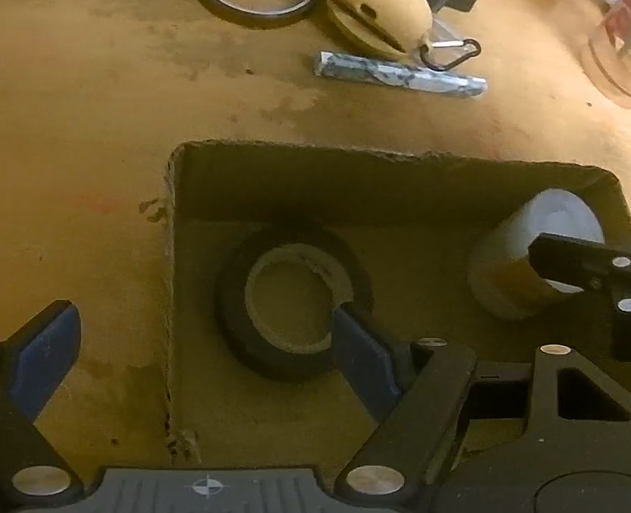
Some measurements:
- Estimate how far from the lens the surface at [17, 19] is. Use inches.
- 11.4 in
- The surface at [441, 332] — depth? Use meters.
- 0.292 m
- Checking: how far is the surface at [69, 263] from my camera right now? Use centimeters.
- 25.2 cm
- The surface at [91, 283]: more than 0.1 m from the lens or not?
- Yes
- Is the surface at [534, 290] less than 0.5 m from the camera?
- Yes
